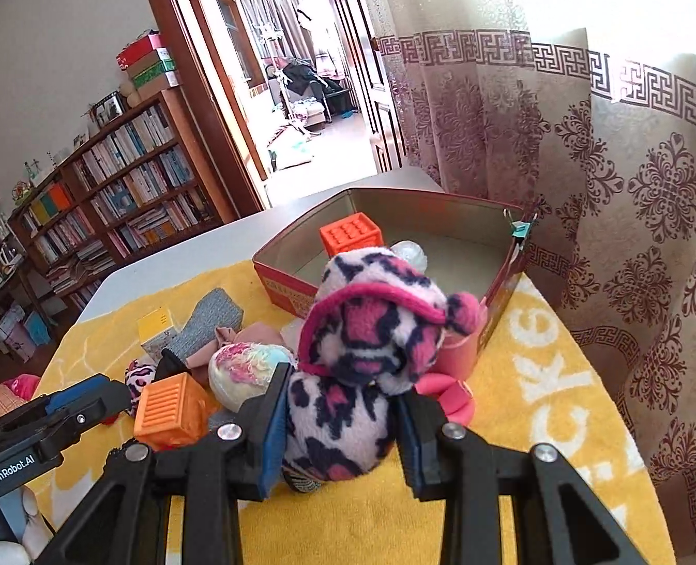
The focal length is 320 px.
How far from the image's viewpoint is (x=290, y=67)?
3.690 metres

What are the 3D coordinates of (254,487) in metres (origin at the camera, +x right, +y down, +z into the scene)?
(-0.022, 0.049, 0.061)

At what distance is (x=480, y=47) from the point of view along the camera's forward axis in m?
0.284

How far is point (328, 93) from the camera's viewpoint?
4016mm

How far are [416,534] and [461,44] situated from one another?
49.6cm

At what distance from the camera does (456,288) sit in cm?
29.3

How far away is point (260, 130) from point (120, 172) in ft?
7.046

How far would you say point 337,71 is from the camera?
3.683 meters

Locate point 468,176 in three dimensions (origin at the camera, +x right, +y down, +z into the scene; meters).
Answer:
(0.175, -0.154, 0.419)

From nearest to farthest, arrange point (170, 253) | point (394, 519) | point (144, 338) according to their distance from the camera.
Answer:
1. point (394, 519)
2. point (144, 338)
3. point (170, 253)

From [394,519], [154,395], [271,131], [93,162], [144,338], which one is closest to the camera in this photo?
[394,519]

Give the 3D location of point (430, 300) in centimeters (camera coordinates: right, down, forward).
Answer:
(2.4, 0.5, 8.7)

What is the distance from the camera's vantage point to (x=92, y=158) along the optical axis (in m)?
1.247

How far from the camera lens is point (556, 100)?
1.155 feet

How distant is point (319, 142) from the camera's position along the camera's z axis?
3.600 m

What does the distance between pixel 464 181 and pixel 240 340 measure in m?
0.370

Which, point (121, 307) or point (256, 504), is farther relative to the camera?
point (121, 307)

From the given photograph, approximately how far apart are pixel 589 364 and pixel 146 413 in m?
0.356

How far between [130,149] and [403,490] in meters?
1.844

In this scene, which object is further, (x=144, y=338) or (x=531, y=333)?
(x=144, y=338)

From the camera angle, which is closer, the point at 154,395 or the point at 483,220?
the point at 154,395

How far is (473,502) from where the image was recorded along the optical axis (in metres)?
0.050

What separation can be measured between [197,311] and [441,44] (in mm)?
425
